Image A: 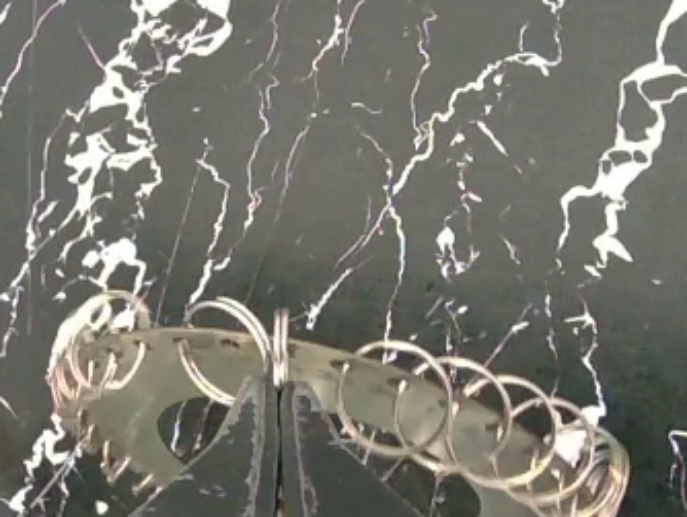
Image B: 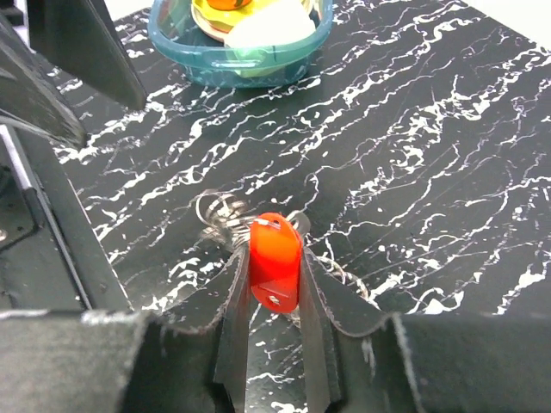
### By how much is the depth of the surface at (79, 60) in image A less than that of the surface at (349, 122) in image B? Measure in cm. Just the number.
8.4

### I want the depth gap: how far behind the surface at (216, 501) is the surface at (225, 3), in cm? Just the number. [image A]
28.3

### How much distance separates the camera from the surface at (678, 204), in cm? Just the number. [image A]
28.7

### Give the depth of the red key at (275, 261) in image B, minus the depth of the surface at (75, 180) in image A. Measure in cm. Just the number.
-21.7

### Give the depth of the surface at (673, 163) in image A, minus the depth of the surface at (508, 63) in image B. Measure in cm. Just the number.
-21.7

